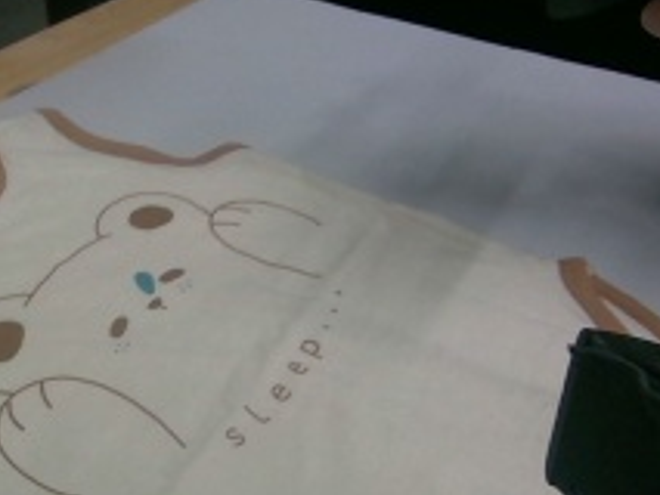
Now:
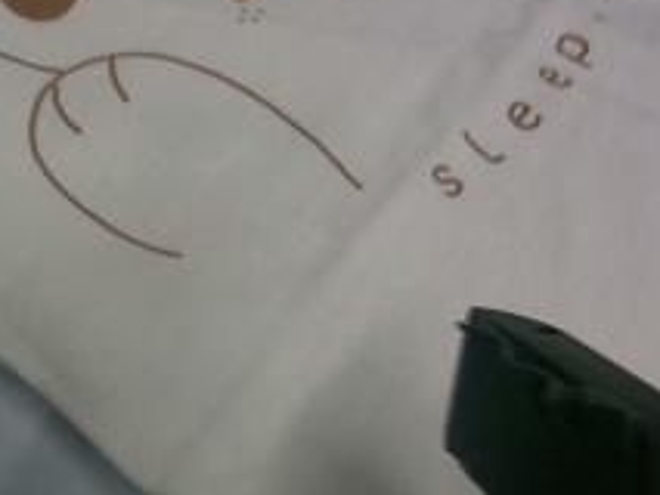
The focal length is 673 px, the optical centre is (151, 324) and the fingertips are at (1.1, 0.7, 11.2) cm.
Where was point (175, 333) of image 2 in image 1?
out of view
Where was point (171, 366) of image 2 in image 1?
out of view
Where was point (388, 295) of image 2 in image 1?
out of view
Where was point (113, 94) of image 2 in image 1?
[42, 404]
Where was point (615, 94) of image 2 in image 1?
[333, 373]
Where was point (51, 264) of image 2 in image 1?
out of view
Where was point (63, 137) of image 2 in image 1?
[14, 434]
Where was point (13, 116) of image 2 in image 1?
out of view
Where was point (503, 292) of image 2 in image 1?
out of view
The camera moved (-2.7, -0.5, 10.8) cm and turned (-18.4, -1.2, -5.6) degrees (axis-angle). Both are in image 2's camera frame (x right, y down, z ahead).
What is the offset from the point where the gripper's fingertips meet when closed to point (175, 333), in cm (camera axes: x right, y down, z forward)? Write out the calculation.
Same point in image 1: out of view, so can't triangulate
Depth ≈ 12.2 cm
Right of the camera = (x - centre x) * depth / focal length = (175 - 151) * 12.2 / 673 = 0.4 cm
Down from the camera = (y - centre y) * depth / focal length = (333 - 324) * 12.2 / 673 = 0.2 cm
Offset = (right, down, depth) - fingertips = (0.4, 0.2, 12.2) - (1.1, 0.7, 11.2) = (-0.7, -0.5, 1.0) cm
Between the fingers? maybe
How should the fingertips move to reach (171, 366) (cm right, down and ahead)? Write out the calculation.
Same point in image 1: out of view, so can't triangulate
Depth ≈ 11.9 cm
Right of the camera = (x - centre x) * depth / focal length = (171 - 151) * 11.9 / 673 = 0.4 cm
Down from the camera = (y - centre y) * depth / focal length = (366 - 324) * 11.9 / 673 = 0.7 cm
Offset = (right, down, depth) - fingertips = (0.4, 0.7, 11.9) - (1.1, 0.7, 11.2) = (-0.7, 0.0, 0.7) cm
Between the fingers? maybe
